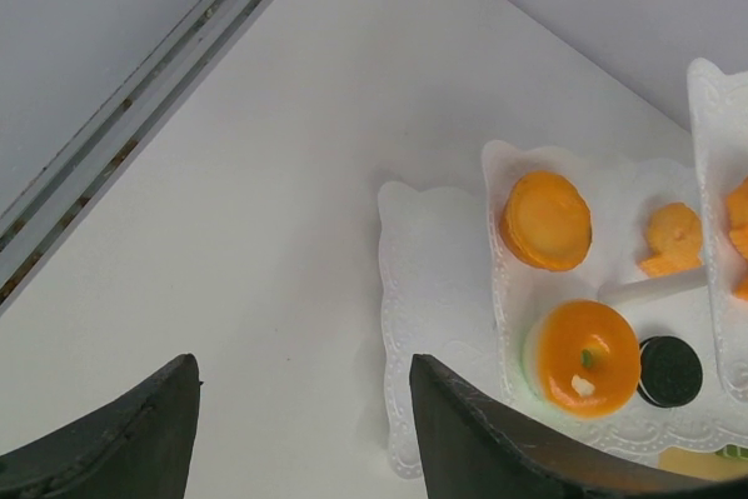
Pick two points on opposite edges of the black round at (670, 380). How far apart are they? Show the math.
Physical size ≈ 4.4 cm
Edge pixels: (670, 337), (670, 407)
Apparent size = 407 - 337 = 70 px
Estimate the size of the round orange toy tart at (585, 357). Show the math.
Physical size ≈ 6.7 cm
Edge pixels: (530, 330), (637, 383)
Apparent size = sqrt((637 - 530)^2 + (383 - 330)^2) = 119 px
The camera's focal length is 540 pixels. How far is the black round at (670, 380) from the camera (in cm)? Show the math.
Distance from the camera = focal length * physical size / apparent size = 540 * 4.4 / 70 = 33.9 cm
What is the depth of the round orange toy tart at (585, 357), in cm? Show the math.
Distance from the camera = focal length * physical size / apparent size = 540 * 6.7 / 119 = 30.4 cm
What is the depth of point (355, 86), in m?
0.503
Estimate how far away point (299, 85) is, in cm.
49.1
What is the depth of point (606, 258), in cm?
35.1
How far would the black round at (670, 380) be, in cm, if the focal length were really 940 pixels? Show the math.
Distance from the camera = focal length * physical size / apparent size = 940 * 4.4 / 70 = 59.1 cm
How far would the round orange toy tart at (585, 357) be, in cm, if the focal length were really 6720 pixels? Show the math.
Distance from the camera = focal length * physical size / apparent size = 6720 * 6.7 / 119 = 378.4 cm
